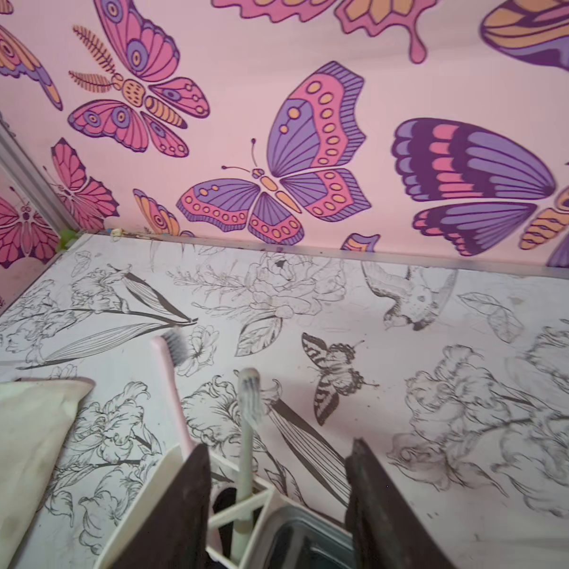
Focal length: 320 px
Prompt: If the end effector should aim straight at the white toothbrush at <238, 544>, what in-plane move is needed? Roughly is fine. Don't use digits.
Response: Two centimetres to the left, nine centimetres down.

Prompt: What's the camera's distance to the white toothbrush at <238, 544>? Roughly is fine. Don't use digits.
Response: Sixteen centimetres.

